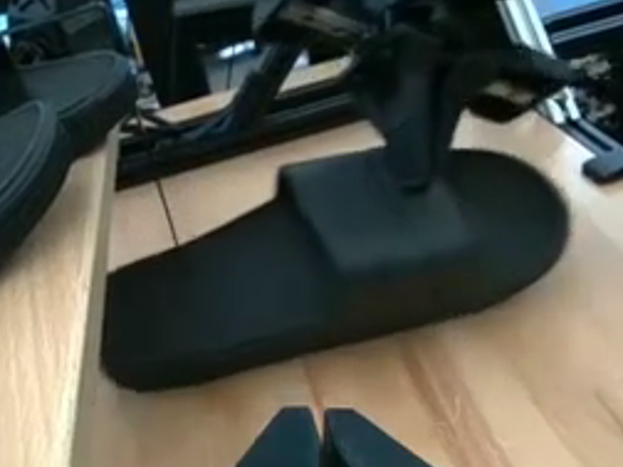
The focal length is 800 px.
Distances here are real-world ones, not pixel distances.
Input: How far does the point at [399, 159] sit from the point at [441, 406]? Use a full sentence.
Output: The direct distance between the point at [441, 406] and the point at [399, 159] works out to 0.141 m.
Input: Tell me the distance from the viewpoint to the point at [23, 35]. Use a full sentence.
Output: Measured from the camera, the point at [23, 35] is 0.577 m away.
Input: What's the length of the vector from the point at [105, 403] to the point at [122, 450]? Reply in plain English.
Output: Straight-line distance, the point at [105, 403] to the point at [122, 450]: 0.045 m.
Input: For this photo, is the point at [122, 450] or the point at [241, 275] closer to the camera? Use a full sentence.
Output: Between the point at [122, 450] and the point at [241, 275], the one closer to the camera is the point at [122, 450].
